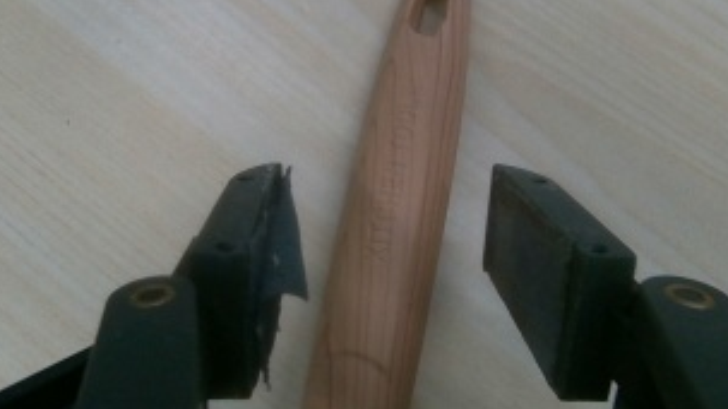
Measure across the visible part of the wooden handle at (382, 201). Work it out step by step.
True size ≈ 2.4 cm
Edge pixels: (347, 194), (446, 214)
Apparent size = √((446 - 347)² + (214 - 194)²) = 101 px
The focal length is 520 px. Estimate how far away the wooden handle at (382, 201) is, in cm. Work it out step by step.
Distance = focal length × true size / apparent size = 520 × 2.4 / 101 = 12.4 cm
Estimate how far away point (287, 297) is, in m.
0.133
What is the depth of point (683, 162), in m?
0.142
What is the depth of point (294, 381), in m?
0.129
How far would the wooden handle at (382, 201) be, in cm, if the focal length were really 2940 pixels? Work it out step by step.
Distance = focal length × true size / apparent size = 2940 × 2.4 / 101 = 69.9 cm
